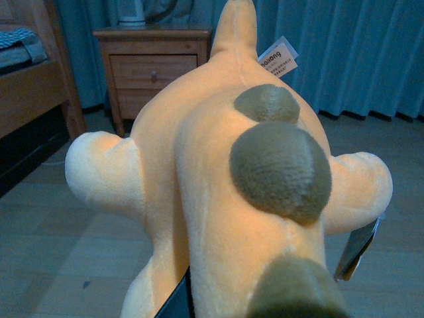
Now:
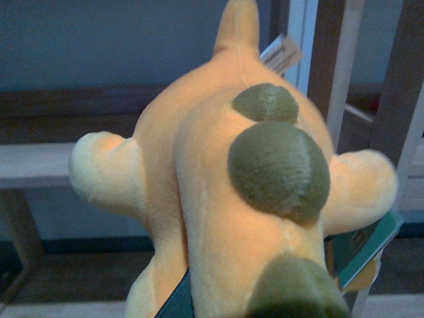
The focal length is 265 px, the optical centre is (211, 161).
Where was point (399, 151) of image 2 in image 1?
out of view
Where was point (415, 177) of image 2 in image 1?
out of view
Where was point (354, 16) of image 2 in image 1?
out of view
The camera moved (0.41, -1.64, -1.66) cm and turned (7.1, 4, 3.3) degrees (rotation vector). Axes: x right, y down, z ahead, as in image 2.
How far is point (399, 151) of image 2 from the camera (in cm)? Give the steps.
Match in image 1: out of view, so can't triangulate
Estimated depth: about 32.2 cm
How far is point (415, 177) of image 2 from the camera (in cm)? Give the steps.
Match in image 1: out of view, so can't triangulate
Estimated depth: about 33.5 cm
